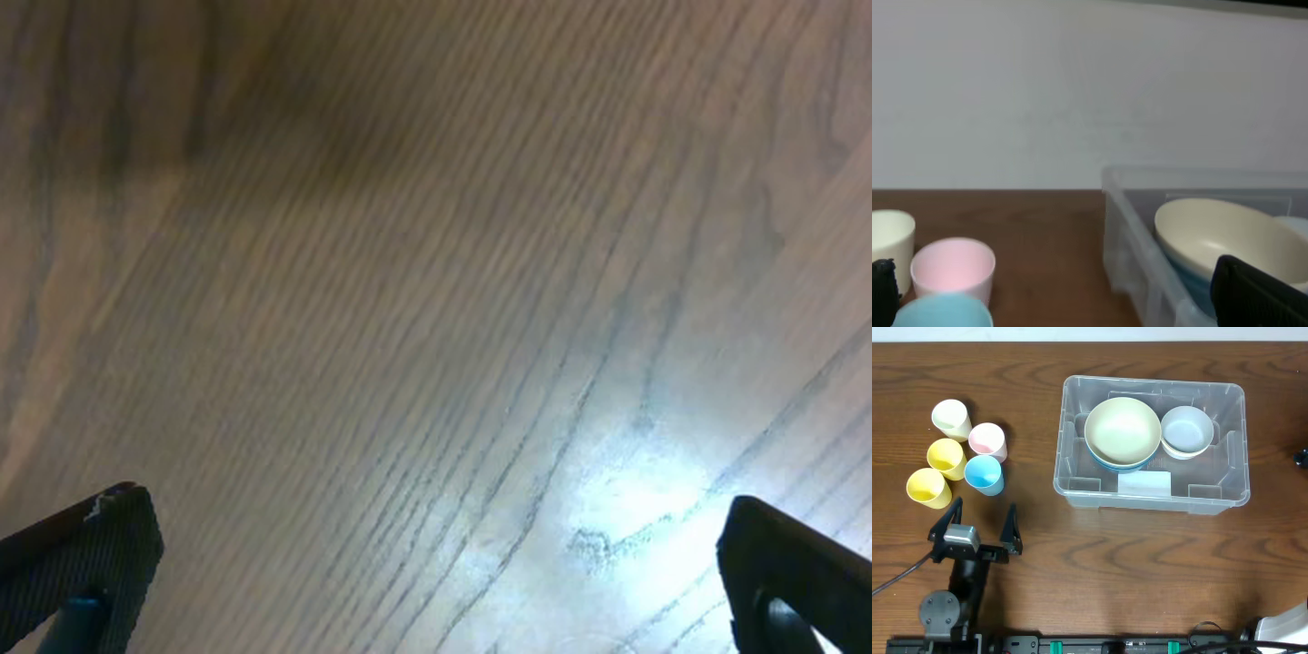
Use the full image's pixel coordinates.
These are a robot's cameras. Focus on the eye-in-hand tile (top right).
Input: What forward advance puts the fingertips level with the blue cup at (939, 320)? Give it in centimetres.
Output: The blue cup at (939, 320) is 11.5 centimetres ahead.
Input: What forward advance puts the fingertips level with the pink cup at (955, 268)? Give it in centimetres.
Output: The pink cup at (955, 268) is 18.9 centimetres ahead.
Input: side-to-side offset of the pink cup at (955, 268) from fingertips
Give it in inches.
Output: 3.9 inches to the left, approximately.
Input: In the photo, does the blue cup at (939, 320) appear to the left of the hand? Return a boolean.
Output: True
